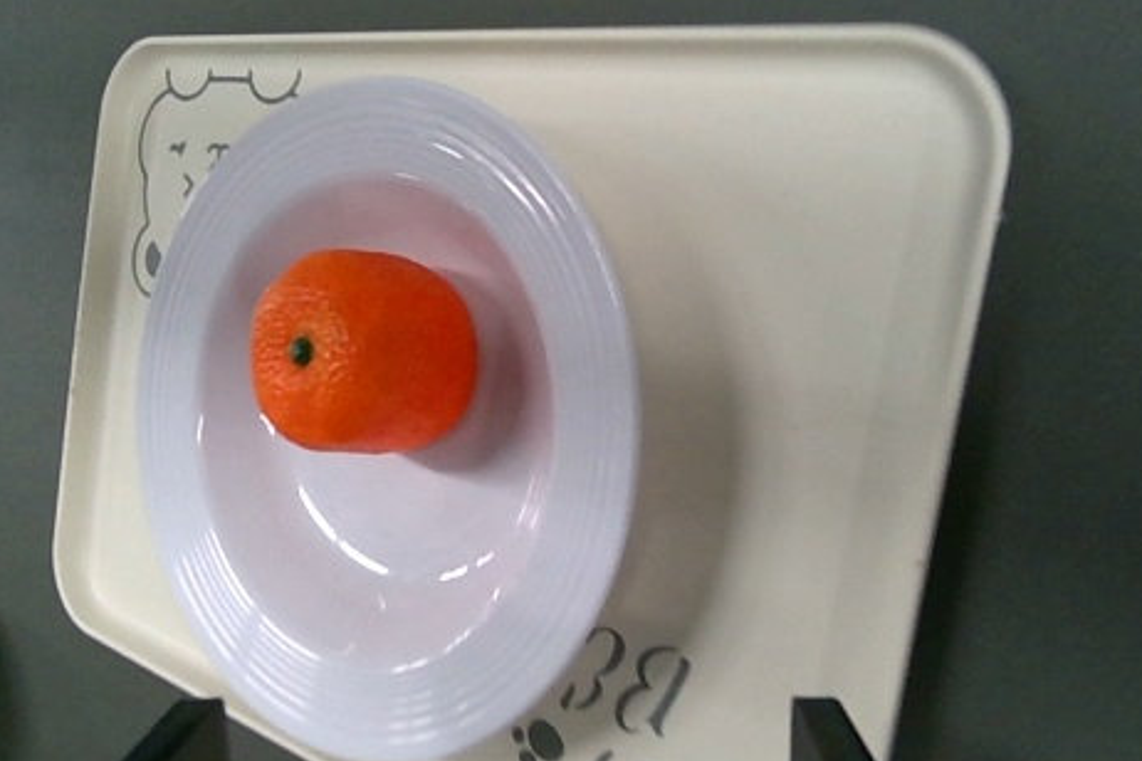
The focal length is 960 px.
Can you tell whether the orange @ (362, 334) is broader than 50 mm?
Yes
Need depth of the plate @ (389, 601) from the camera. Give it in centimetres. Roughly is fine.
Approximately 35 cm
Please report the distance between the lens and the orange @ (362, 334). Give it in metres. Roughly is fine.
Approximately 0.28 m
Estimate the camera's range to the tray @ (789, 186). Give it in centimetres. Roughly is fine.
Approximately 27 cm
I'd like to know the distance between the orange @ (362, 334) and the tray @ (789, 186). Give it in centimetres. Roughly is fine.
Approximately 13 cm
